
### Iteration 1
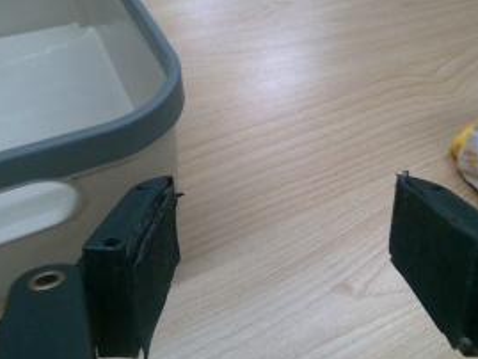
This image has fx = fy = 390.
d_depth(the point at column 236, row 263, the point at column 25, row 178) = 7.3 centimeters.
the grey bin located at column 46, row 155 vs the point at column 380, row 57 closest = The grey bin located at column 46, row 155.

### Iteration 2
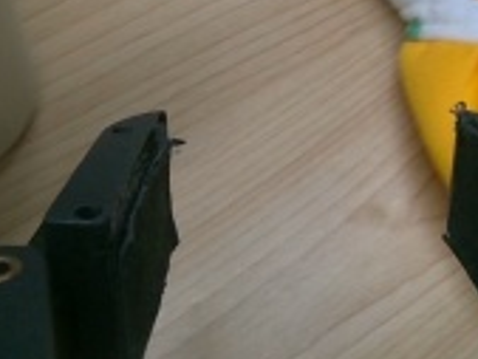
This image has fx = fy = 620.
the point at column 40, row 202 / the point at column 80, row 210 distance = 9.6 centimeters.
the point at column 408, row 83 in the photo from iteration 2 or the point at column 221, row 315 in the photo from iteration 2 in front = The point at column 221, row 315 in the photo from iteration 2.
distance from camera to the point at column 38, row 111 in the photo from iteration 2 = 17.7 centimeters.
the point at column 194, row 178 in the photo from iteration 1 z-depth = 23.7 centimeters.
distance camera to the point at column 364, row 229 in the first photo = 21.5 centimeters.
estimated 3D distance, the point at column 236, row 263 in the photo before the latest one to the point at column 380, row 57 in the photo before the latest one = 23.3 centimeters.
